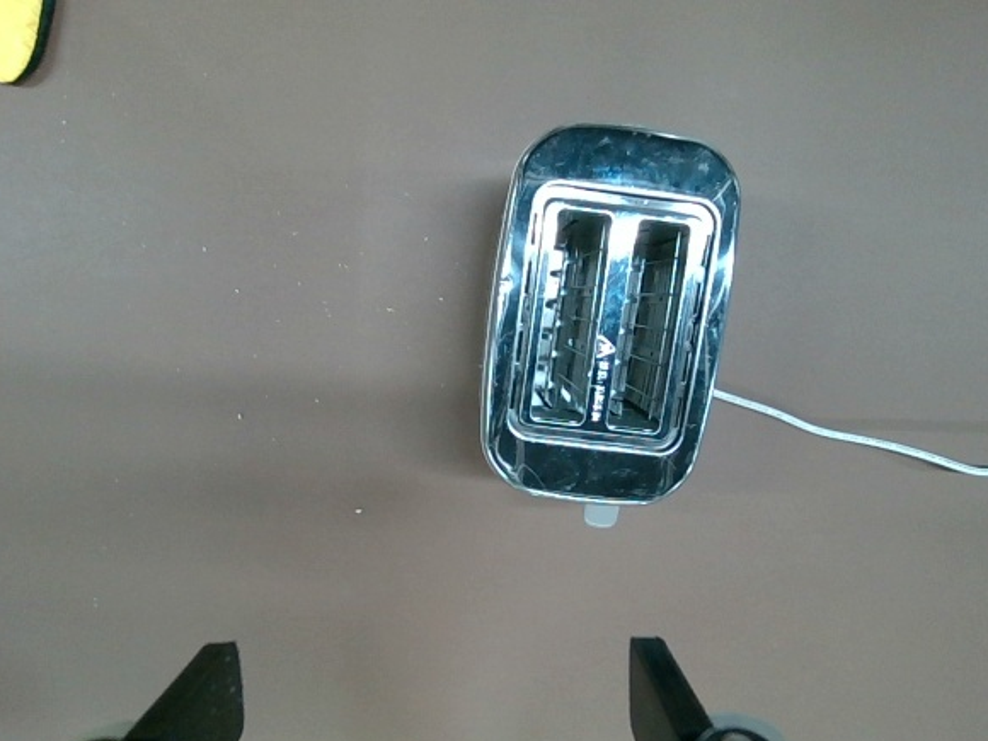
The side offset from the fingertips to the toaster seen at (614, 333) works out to 10 cm right.
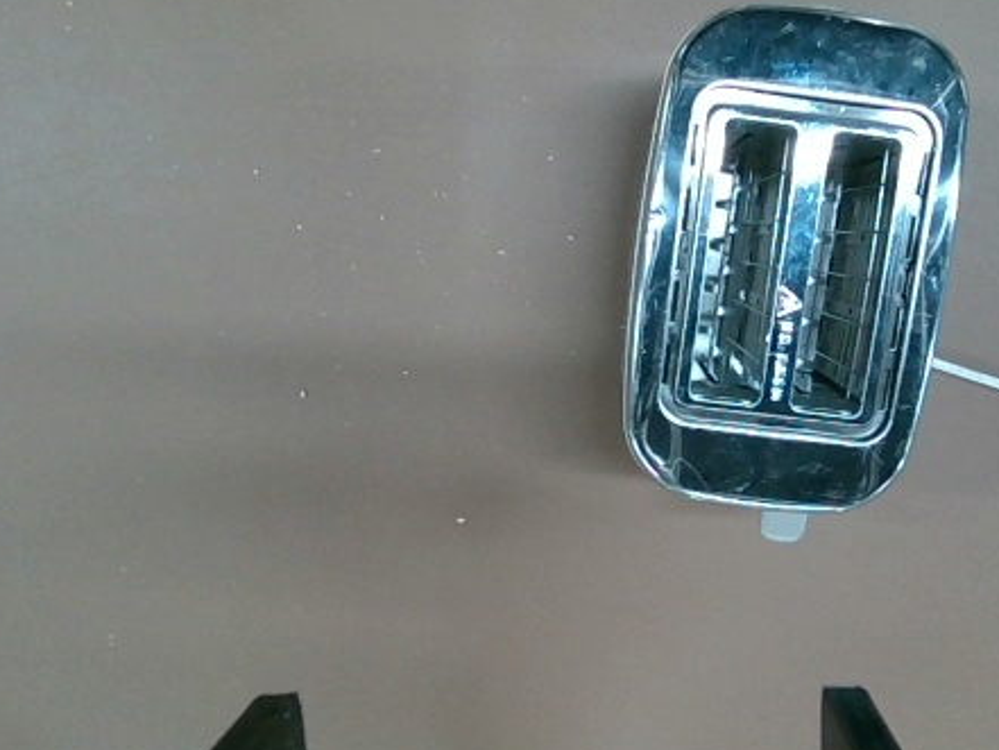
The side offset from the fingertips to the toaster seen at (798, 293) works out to 10 cm right.
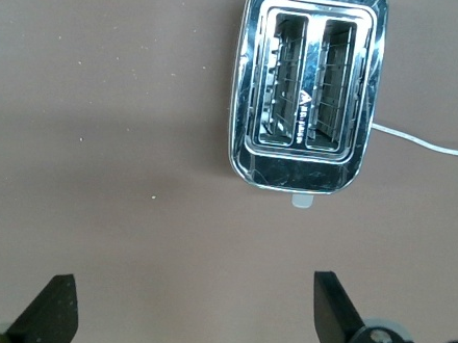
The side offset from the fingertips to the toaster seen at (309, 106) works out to 11 cm right.
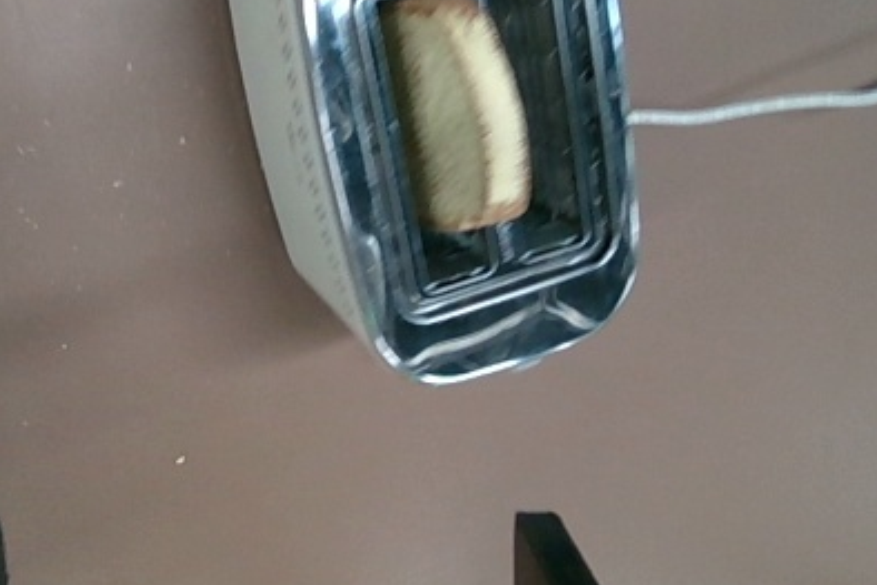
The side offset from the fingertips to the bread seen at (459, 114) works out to 7 cm right.
